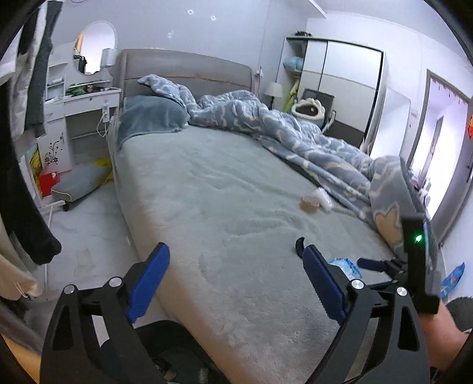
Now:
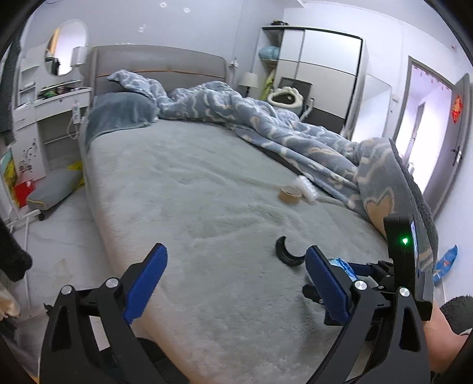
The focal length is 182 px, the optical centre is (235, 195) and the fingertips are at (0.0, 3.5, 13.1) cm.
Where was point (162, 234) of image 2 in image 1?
[202, 229]
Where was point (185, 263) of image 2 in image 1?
[222, 253]
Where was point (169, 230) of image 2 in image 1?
[208, 227]
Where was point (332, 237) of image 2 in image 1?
[342, 242]
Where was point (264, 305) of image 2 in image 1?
[284, 290]
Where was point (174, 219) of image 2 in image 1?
[212, 218]
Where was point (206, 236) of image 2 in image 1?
[239, 233]
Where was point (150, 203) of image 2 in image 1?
[189, 203]
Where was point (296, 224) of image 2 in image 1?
[313, 228]
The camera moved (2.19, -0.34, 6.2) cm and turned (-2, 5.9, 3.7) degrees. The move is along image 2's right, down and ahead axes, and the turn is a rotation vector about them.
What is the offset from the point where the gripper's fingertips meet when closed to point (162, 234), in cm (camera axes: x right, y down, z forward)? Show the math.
In image 1: (202, 229)
Lens distortion: too large to triangulate
Depth: about 26.1 cm
Right of the camera: about -11.2 cm
Down from the camera: about 5.9 cm
Offset = (right, down, depth) - fingertips = (-11.2, 5.9, 26.1) - (0.0, 3.5, 13.1) = (-11.2, 2.4, 13.0) cm
Is that point where the fingertips would close? no
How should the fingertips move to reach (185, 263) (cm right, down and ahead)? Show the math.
In image 1: (222, 253)
Lens distortion: too large to triangulate
Depth: about 22.5 cm
Right of the camera: about -6.6 cm
Down from the camera: about 9.1 cm
Offset = (right, down, depth) - fingertips = (-6.6, 9.1, 22.5) - (0.0, 3.5, 13.1) = (-6.6, 5.6, 9.4) cm
Is that point where the fingertips would close? no
